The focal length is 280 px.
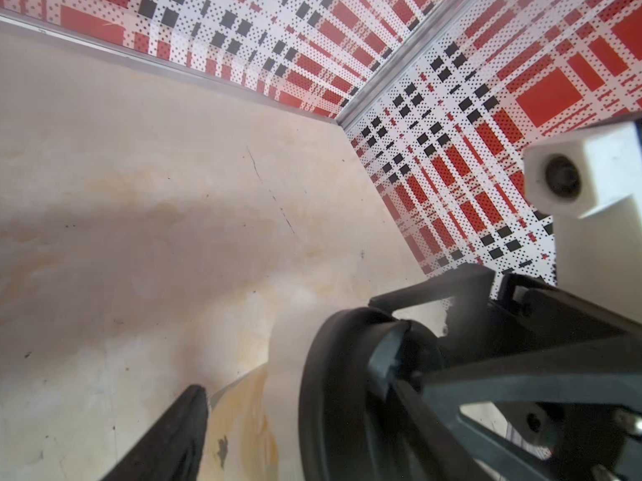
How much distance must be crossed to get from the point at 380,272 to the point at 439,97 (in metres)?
0.422

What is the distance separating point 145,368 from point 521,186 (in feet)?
2.290

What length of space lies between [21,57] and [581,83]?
0.807 metres

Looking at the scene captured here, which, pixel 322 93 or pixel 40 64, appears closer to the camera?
pixel 40 64

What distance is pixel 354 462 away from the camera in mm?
86

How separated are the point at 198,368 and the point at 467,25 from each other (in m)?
0.774

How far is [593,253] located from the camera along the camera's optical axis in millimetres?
139

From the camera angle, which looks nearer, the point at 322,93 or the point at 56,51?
the point at 56,51

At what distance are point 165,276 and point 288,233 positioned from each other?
0.600 feet

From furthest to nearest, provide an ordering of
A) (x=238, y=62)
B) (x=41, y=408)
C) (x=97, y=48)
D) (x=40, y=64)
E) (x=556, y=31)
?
(x=556, y=31), (x=238, y=62), (x=97, y=48), (x=40, y=64), (x=41, y=408)

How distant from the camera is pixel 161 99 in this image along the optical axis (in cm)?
34.1

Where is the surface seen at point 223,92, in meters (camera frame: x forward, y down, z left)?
(0.447, -0.228, 0.162)

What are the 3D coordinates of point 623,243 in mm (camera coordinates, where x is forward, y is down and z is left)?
(128, 1, -123)

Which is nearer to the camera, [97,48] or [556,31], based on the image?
[97,48]

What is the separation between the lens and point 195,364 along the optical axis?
233 mm

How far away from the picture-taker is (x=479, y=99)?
24.73 inches

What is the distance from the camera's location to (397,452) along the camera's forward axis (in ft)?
0.292

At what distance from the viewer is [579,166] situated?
0.131 meters

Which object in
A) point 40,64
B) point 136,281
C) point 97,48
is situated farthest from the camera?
point 97,48

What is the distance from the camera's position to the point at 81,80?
10.80 inches

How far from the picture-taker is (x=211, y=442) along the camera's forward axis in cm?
14.7

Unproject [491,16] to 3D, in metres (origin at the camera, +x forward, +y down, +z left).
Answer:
(0.599, -0.424, -0.338)

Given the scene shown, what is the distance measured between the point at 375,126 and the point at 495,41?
276 millimetres
